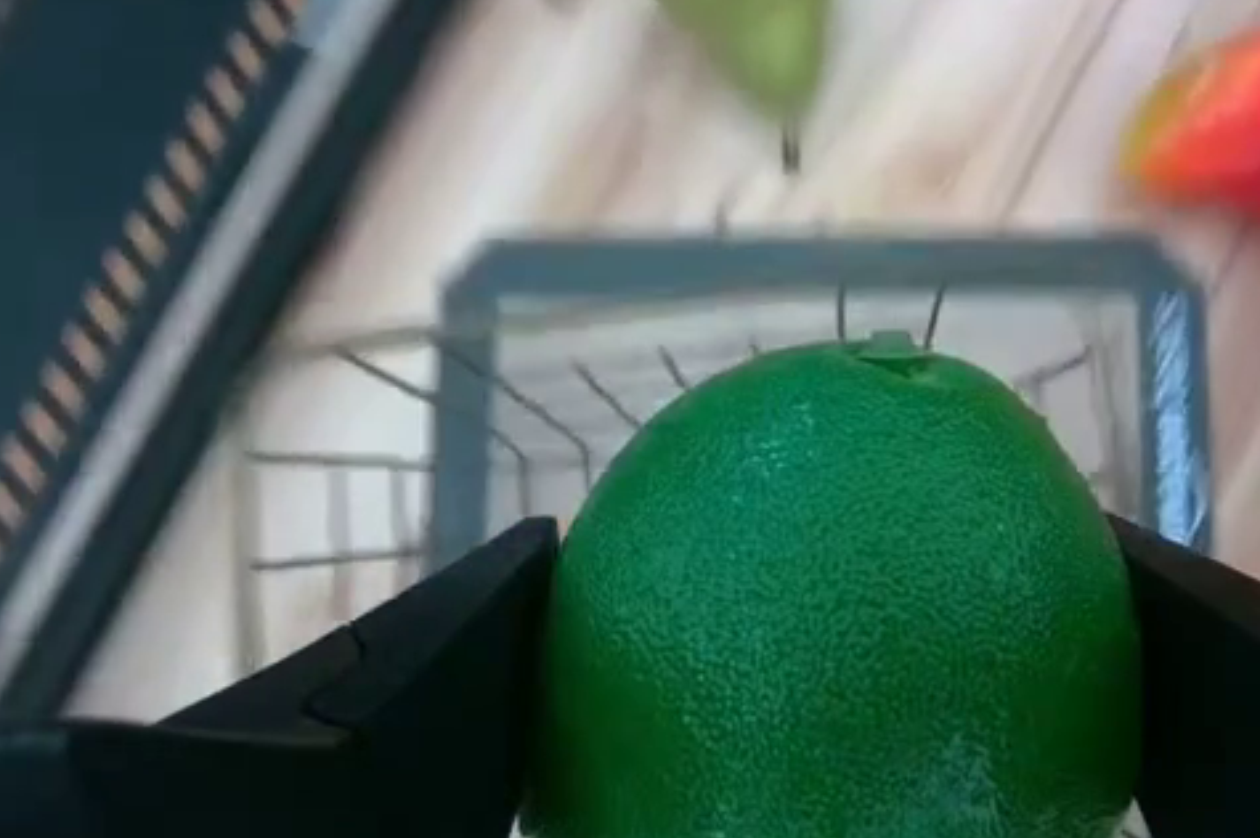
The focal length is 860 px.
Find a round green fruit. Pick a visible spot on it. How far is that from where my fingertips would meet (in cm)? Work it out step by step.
Where the fingertips would meet: at (803, 556), depth ~ 11.0 cm
Round green fruit: at (836, 582), depth ~ 7.5 cm
Forward = object depth - fingertip depth = 7.5 - 11.0 = -3.5 cm
Right of the fingertips ~ 0.0 cm
Down from the fingertips ~ -0.4 cm
Distance = sqrt(forward**2 + right**2 + down**2) = sqrt((-3.5)**2 + 0.0**2 + (-0.4)**2) = 3.5 cm
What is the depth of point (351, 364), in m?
0.351
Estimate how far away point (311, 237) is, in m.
0.352
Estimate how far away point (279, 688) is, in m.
0.064
